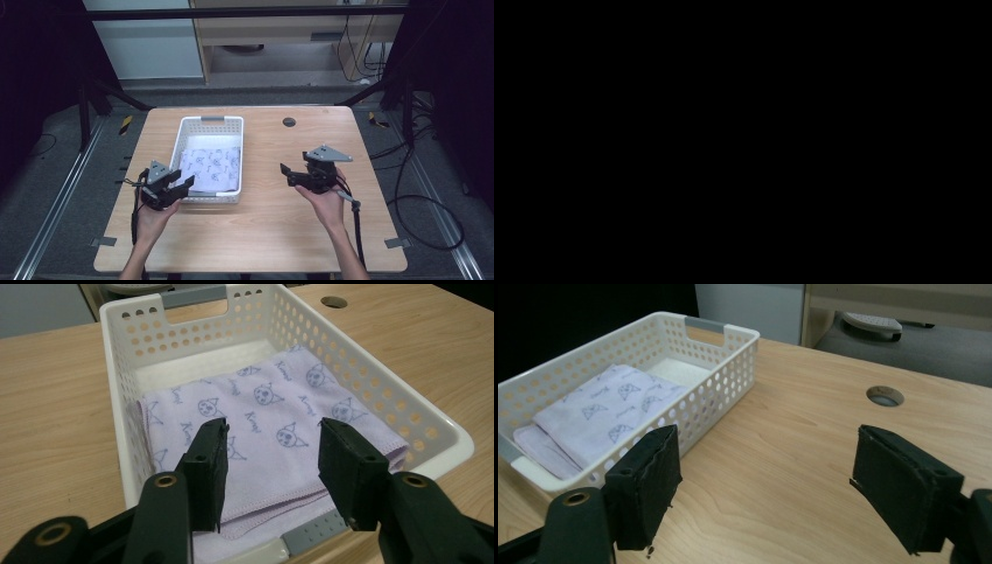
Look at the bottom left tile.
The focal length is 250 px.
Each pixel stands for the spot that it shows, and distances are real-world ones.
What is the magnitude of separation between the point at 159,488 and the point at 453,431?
19.0cm

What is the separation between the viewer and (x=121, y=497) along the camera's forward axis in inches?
8.61

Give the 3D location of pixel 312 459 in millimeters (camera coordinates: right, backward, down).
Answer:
(56, -214, 30)

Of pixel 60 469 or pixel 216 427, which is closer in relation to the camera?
pixel 216 427

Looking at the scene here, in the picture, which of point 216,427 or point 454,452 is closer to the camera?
point 216,427

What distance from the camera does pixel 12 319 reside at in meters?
1.01

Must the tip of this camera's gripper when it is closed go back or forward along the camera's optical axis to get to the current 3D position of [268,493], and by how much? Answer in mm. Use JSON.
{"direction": "forward", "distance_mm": 79}

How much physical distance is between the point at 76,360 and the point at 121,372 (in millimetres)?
168

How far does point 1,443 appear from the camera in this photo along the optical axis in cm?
25.2

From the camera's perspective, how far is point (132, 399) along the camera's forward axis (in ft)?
0.75

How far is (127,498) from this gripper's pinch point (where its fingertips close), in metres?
0.08

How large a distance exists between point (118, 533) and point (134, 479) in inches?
3.34

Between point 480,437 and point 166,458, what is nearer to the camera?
point 166,458

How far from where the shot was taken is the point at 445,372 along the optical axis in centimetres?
33.9

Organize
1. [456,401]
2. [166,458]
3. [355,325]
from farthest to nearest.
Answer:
1. [355,325]
2. [456,401]
3. [166,458]

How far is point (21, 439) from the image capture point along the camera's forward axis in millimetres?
255

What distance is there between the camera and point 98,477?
0.23 metres

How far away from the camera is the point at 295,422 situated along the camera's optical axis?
0.24 meters

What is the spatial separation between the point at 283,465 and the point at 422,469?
95mm

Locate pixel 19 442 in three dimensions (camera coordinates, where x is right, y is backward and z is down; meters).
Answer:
(-0.230, -0.253, 0.018)

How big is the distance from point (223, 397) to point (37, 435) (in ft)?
0.65

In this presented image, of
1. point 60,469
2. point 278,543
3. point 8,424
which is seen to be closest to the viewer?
point 278,543

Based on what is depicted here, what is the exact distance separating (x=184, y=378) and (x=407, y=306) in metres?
0.43

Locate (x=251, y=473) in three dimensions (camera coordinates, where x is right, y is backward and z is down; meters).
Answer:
(0.003, -0.200, 0.039)

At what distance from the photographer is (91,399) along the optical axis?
0.29 metres

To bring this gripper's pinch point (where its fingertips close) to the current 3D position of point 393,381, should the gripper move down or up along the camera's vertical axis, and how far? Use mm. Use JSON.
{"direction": "up", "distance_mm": 42}

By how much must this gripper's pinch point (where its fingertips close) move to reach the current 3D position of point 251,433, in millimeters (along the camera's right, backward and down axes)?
(-6, -114, 1)
